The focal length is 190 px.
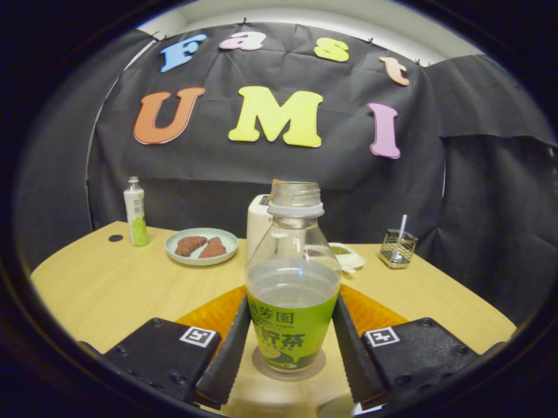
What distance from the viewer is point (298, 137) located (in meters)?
0.645

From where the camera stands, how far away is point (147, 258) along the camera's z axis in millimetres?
375

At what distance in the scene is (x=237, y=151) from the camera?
2.074 ft

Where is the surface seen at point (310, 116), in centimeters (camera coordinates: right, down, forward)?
(11.3, -41.2, 63.9)

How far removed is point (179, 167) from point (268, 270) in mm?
667

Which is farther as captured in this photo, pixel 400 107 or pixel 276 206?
pixel 400 107

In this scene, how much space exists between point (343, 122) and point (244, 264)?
27.00 inches

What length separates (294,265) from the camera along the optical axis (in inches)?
3.75

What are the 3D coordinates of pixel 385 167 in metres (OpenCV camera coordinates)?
(0.445, -0.205, 0.680)

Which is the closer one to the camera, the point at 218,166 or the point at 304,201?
the point at 304,201

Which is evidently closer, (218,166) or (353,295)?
(353,295)

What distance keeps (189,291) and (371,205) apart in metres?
0.714

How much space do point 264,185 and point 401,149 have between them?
0.634 meters

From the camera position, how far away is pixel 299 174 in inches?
25.97

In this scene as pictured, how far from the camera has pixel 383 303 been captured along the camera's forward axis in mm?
275

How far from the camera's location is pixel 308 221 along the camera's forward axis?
0.102 m

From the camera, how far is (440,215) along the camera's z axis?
0.727 metres

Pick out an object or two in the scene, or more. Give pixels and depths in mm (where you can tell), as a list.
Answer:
- wire mesh holder (397,248)
- round brownish coaster (318,366)
- clear open-necked bottle (293,278)
- white appliance (257,223): 350 mm
- wooden table (103,290)
- small white-and-green bottle (135,212): 396 mm
